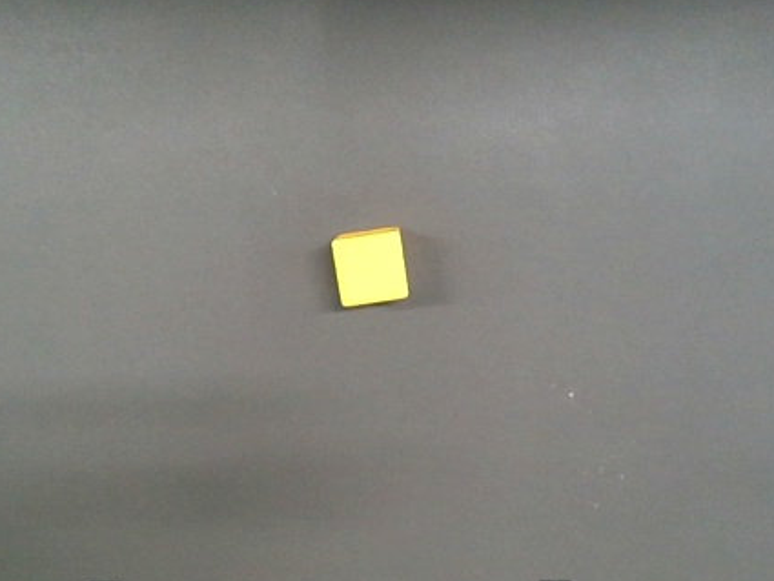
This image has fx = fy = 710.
What depth would a depth sensor at the camera report for the small bright yellow cube block at 368,255? No need to be exact.
52 centimeters.
To pick up the small bright yellow cube block at 368,255, how wide is it across? No need to be exact.
5 centimeters.
